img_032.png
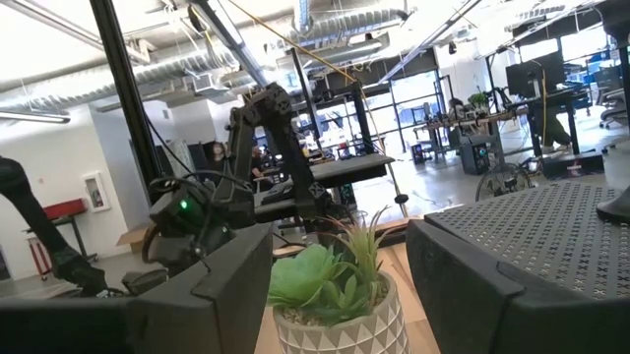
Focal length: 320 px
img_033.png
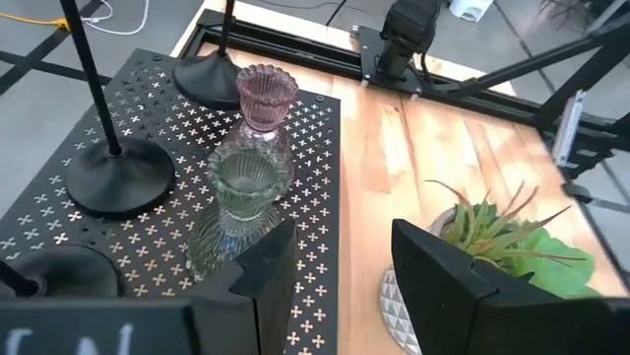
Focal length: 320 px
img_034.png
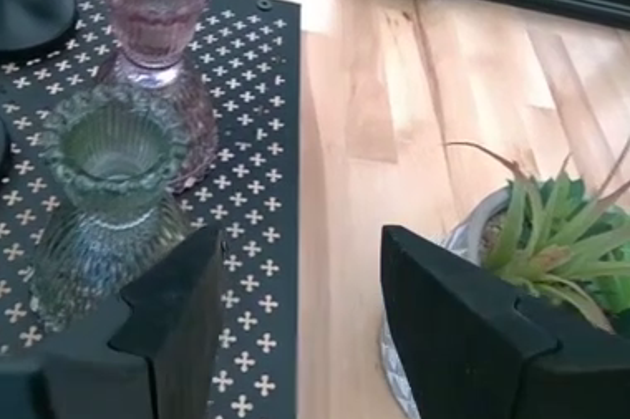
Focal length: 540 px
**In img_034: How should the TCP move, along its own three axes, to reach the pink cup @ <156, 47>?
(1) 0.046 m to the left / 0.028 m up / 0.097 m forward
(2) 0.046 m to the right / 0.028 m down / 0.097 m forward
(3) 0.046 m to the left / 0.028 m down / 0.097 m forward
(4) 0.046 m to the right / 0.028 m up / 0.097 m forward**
(1) 0.046 m to the left / 0.028 m up / 0.097 m forward

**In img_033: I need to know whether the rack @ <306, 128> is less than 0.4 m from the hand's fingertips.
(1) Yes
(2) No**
(1) Yes

